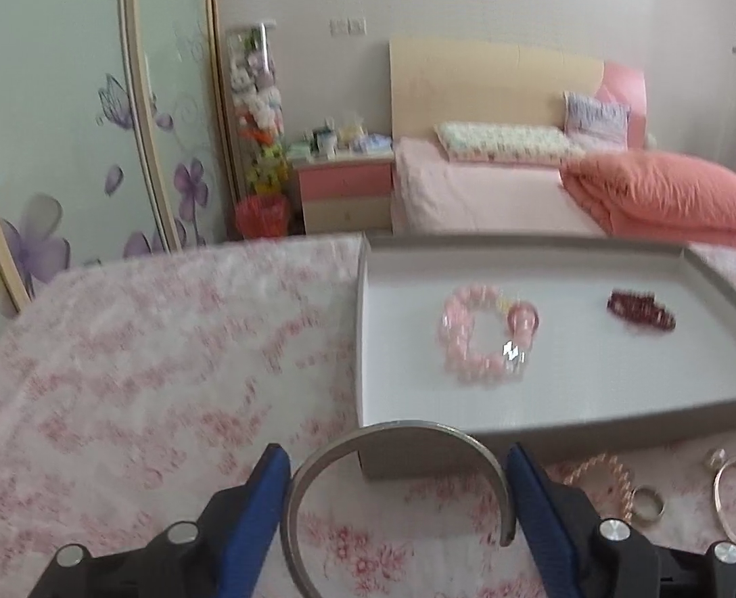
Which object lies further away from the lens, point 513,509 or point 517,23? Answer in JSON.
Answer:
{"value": "point 517,23"}
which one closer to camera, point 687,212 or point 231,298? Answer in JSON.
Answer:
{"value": "point 231,298"}
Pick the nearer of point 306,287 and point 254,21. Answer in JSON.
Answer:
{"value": "point 306,287"}
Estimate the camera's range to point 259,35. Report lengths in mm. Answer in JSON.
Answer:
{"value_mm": 1661}
